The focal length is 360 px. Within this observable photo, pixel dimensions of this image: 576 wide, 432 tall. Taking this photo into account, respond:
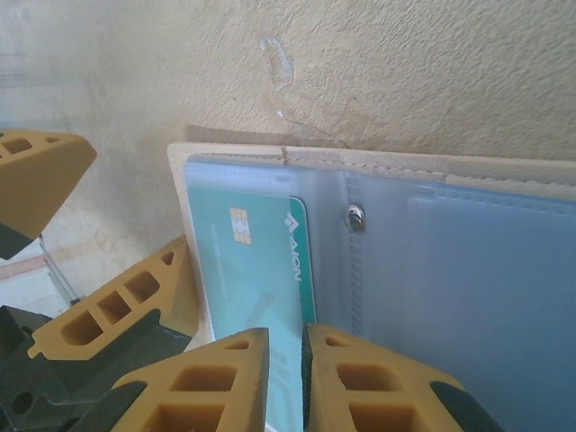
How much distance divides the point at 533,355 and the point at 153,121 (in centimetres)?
15.4

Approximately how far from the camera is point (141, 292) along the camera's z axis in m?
0.135

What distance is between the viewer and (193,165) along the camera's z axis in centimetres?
11.9

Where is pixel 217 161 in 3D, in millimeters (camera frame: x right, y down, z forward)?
(-22, -17, 113)

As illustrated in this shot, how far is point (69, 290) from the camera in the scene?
49.6 centimetres

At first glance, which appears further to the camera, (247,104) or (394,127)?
(247,104)

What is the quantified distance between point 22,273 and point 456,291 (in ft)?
2.394

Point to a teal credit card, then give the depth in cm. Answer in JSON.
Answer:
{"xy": [256, 260], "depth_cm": 10.9}

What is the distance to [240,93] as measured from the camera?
10.7cm

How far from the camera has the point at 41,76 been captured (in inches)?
11.04

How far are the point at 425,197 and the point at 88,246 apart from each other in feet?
1.090

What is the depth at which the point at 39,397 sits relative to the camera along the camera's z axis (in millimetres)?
104

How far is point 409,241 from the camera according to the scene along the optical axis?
7.6 centimetres

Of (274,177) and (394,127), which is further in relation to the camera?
(274,177)

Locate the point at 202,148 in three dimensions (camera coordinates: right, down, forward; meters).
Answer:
(-0.030, -0.023, 0.128)

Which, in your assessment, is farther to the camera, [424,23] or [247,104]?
[247,104]

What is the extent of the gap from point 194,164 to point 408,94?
0.073m

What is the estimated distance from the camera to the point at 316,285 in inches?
3.83
